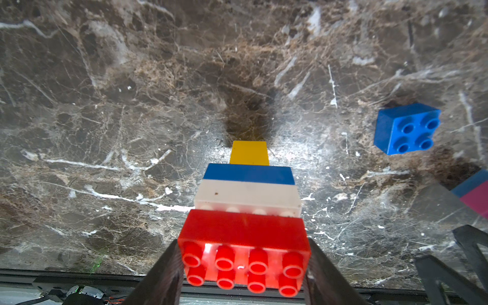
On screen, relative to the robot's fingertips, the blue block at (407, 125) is higher.
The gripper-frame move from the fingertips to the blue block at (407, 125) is 12 cm to the right, 5 cm up and 6 cm forward.
